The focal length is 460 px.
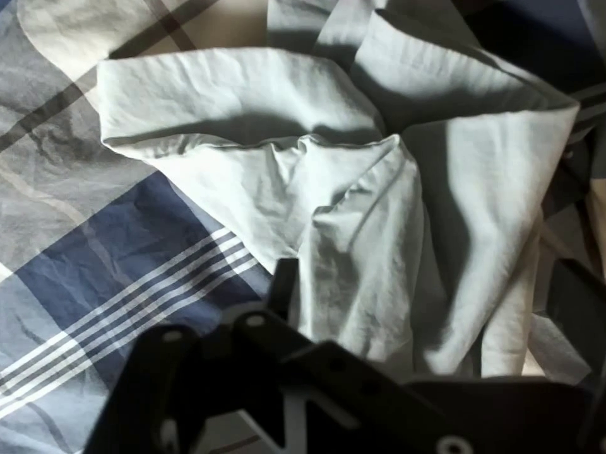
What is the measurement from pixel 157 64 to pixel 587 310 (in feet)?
0.829

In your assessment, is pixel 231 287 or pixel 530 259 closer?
pixel 530 259

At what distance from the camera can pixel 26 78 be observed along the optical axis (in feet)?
1.034

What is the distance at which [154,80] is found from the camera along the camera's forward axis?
0.931 ft

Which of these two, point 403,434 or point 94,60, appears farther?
point 94,60

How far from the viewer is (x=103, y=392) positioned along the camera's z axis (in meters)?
0.410

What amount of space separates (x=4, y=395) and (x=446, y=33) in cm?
46.0

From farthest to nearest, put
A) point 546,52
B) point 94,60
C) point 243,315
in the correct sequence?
point 94,60
point 546,52
point 243,315

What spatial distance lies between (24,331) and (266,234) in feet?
0.798

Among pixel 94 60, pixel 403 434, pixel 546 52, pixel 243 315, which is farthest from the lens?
pixel 94 60

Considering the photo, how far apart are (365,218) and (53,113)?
227mm

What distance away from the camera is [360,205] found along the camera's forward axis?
236 mm

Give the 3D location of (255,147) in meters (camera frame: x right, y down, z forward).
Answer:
(-0.027, -0.047, 0.275)

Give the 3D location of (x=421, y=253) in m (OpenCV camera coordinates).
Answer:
(0.065, 0.015, 0.249)

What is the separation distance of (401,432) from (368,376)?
17mm

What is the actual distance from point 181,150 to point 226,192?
0.039 metres

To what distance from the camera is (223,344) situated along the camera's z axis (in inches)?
4.54

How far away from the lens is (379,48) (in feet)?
0.796

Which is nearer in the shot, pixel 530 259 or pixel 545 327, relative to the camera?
pixel 530 259

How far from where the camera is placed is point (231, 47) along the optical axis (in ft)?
0.945

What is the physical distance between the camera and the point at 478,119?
218 millimetres

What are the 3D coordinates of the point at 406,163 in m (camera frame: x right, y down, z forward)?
(0.052, -0.032, 0.228)

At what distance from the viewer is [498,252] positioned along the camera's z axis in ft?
0.719
